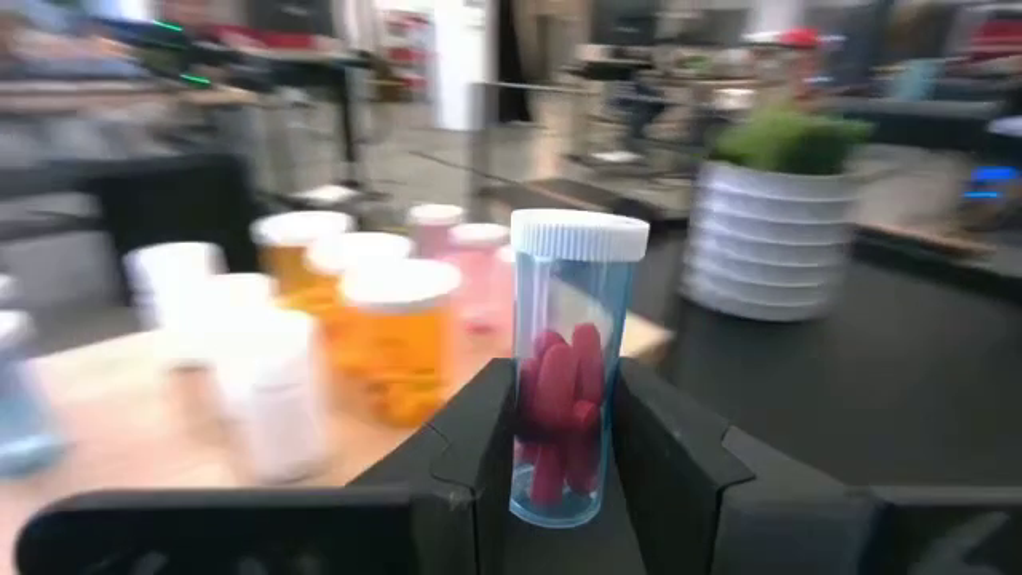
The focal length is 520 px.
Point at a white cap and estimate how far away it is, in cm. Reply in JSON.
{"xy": [562, 233], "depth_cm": 9.2}
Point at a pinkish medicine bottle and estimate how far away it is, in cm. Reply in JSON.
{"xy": [476, 238], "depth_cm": 29.8}
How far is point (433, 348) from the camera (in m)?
0.232
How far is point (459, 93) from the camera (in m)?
4.976
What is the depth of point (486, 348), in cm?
30.7
